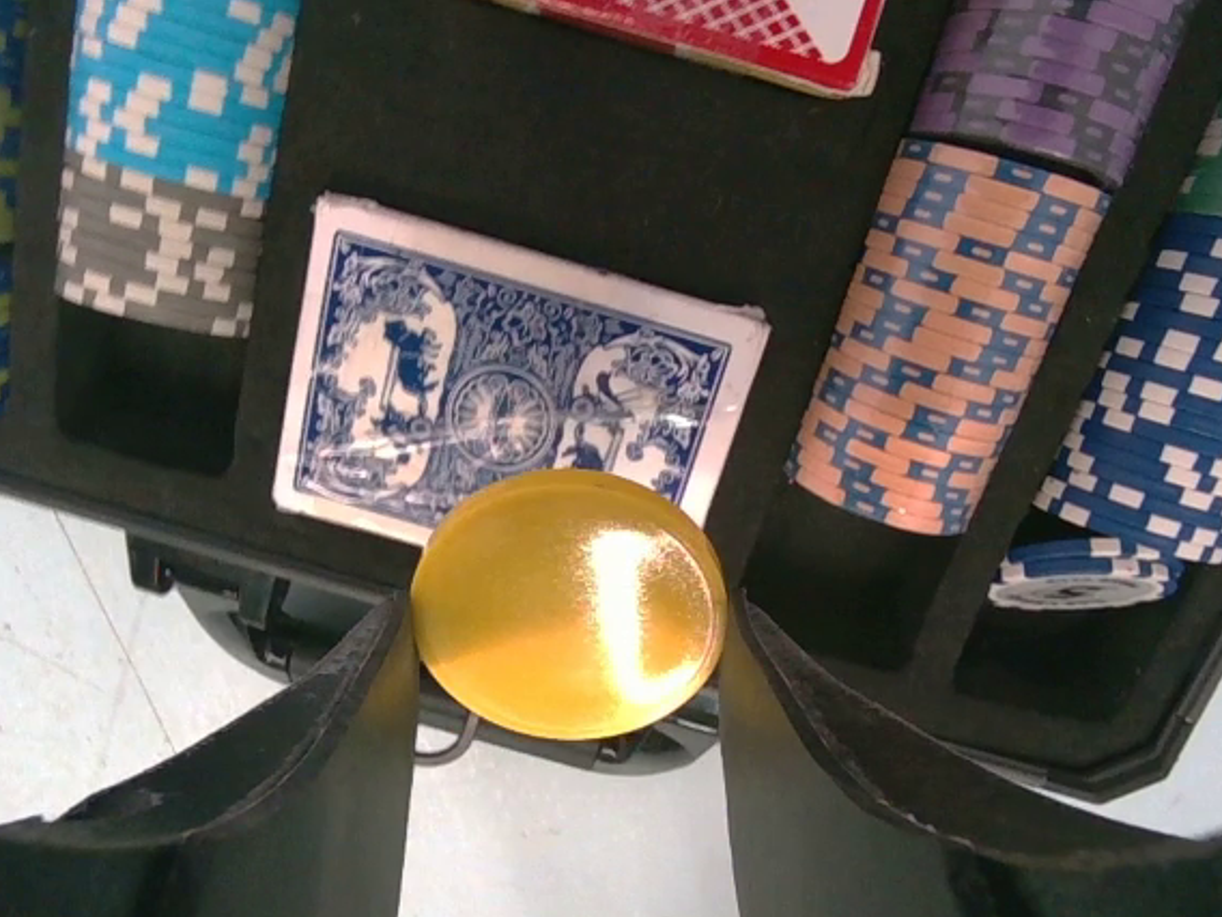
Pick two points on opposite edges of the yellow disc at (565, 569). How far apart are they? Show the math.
Actual size ≈ 4.6 cm
Edges: (553, 470), (586, 739)
Apparent size = √((586 − 553)² + (739 − 470)²) = 271 px
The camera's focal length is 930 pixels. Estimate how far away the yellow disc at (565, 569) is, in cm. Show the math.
Distance from the camera = focal length × actual size ÷ apparent size = 930 × 4.6 ÷ 271 = 15.8 cm
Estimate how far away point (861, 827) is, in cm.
7.1
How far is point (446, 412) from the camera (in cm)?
18.8
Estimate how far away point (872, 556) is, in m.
0.21
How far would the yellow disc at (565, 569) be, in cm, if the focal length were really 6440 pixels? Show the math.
Distance from the camera = focal length × actual size ÷ apparent size = 6440 × 4.6 ÷ 271 = 109.3 cm
